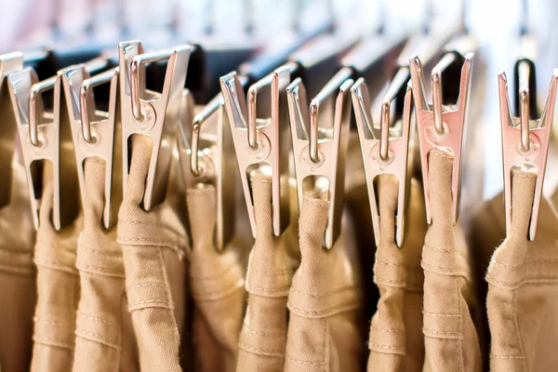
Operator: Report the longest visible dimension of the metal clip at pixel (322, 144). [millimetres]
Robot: I'd say 54 millimetres.
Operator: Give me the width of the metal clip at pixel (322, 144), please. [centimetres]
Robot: That'd be about 1.8 centimetres.
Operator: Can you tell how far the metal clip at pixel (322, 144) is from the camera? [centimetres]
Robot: Looks like 29.2 centimetres.
